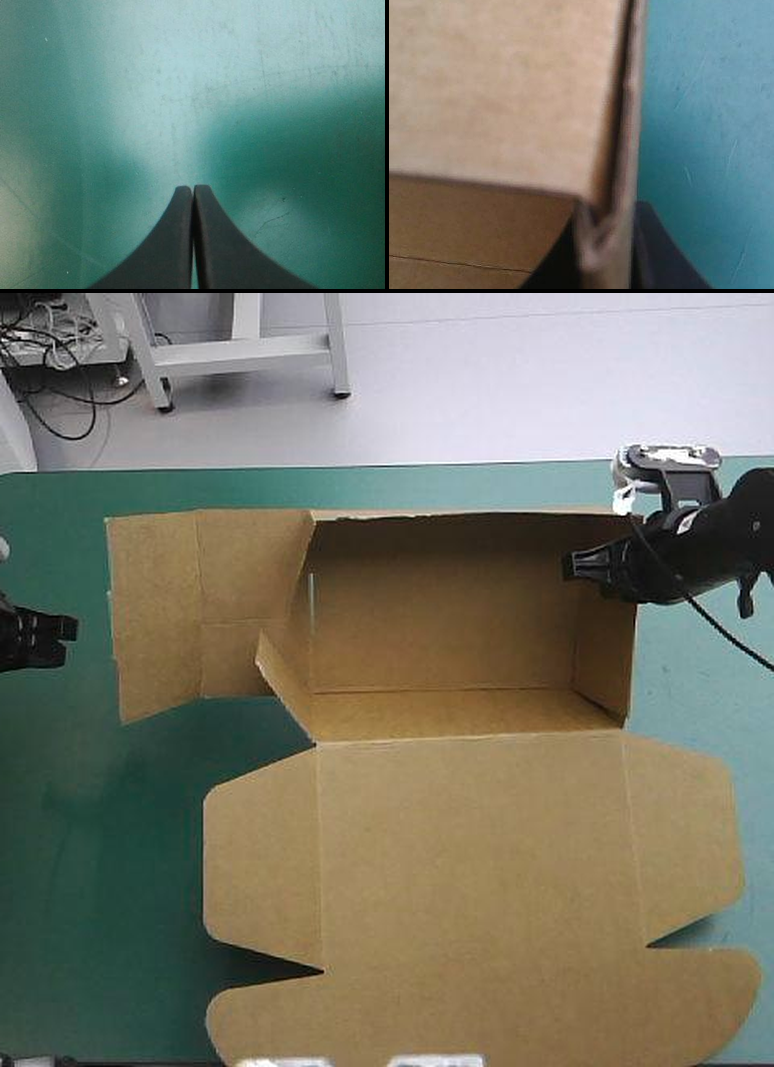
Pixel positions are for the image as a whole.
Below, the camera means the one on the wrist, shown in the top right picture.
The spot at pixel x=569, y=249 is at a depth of 9.6 centimeters.
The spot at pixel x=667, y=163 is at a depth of 30.7 centimeters.
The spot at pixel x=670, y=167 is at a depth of 30.6 centimeters.
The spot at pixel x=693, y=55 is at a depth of 30.8 centimeters.
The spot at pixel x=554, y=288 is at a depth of 8.3 centimeters.
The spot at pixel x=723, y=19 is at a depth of 30.5 centimeters.
